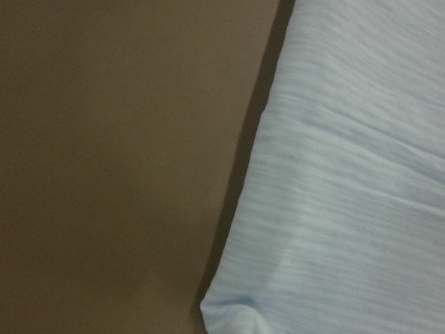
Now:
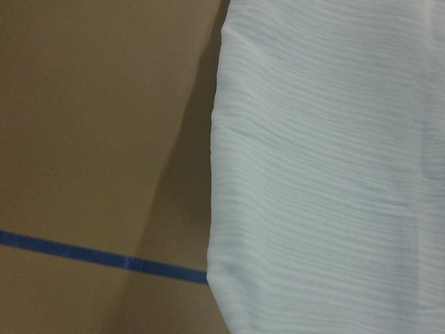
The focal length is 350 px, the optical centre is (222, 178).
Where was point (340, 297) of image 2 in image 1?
out of view
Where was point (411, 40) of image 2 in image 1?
out of view
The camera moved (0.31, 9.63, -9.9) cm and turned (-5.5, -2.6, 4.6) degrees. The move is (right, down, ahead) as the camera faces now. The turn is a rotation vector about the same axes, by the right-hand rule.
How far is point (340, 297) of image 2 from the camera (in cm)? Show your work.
Same point in image 1: out of view, so can't triangulate
Depth ≈ 25.6 cm
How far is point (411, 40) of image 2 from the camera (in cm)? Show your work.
Same point in image 1: out of view, so can't triangulate
Depth ≈ 28.7 cm
